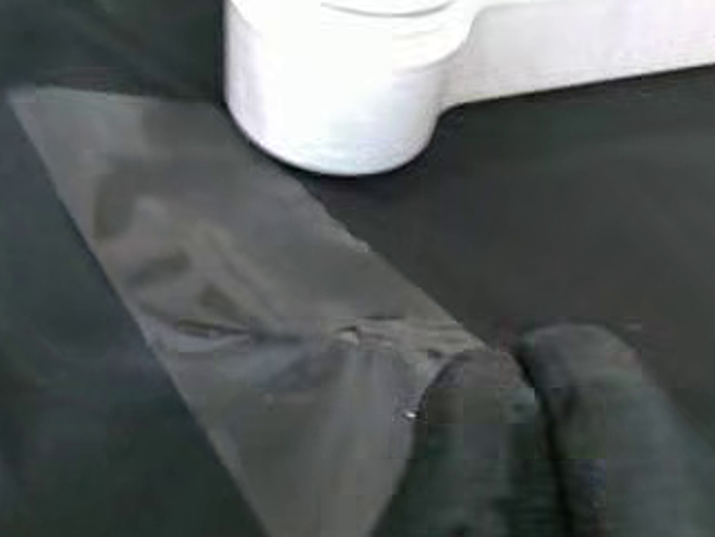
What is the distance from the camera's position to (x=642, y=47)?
0.890ft

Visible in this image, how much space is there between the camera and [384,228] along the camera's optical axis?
0.212m

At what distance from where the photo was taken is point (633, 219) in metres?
0.233

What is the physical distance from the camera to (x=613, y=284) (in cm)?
21.4

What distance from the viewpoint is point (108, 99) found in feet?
0.749

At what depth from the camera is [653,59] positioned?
0.911 ft

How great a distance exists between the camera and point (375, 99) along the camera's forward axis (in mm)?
207

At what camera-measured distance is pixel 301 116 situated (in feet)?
0.696

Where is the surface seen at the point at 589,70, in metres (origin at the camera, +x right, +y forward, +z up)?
(0.070, 0.267, 0.060)

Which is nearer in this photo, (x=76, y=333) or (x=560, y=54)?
(x=76, y=333)

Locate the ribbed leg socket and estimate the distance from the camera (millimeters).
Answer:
(339, 56), 200 millimeters

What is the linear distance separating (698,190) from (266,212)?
0.403 feet

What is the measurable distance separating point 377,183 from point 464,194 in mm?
22

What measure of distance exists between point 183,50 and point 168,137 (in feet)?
0.120

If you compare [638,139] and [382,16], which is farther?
[638,139]

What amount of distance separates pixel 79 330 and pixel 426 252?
0.076 metres

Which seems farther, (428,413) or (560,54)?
(560,54)

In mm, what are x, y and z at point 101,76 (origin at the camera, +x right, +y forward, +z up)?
(-63, 233, 48)
